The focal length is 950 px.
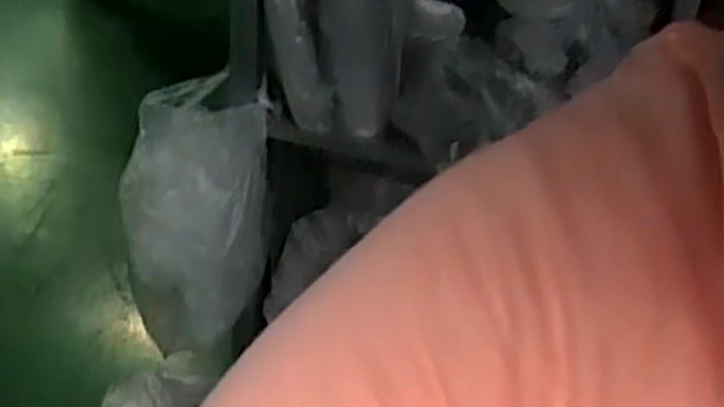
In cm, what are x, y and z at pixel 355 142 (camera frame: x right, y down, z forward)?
(-0.9, -8.5, 132.5)

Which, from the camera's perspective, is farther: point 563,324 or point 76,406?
point 76,406

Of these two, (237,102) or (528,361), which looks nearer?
(528,361)

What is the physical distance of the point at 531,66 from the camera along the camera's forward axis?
1224mm

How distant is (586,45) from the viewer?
4.451ft

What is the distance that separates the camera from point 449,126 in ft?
4.095

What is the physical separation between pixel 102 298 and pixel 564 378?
2.124 m

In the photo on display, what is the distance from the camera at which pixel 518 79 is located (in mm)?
1206

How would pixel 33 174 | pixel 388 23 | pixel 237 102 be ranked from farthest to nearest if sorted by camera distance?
1. pixel 33 174
2. pixel 237 102
3. pixel 388 23

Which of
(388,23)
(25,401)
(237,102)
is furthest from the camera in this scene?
(25,401)

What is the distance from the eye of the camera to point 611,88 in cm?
21.7

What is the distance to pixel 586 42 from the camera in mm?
1357

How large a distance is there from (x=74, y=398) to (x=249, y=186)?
0.746 meters

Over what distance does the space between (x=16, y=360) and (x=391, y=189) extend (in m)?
0.812

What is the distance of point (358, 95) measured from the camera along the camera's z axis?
1.256 metres

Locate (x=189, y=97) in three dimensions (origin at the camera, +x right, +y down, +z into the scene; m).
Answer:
(-0.249, -0.153, 1.378)

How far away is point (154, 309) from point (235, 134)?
30.9 centimetres

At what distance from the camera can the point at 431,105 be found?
3.994ft

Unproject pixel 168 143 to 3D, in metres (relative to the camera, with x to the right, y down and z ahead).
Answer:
(-0.277, -0.086, 1.362)

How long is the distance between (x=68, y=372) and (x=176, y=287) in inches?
23.39

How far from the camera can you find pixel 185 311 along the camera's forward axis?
147.4 cm

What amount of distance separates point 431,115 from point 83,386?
103.7 cm

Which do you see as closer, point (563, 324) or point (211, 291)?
point (563, 324)
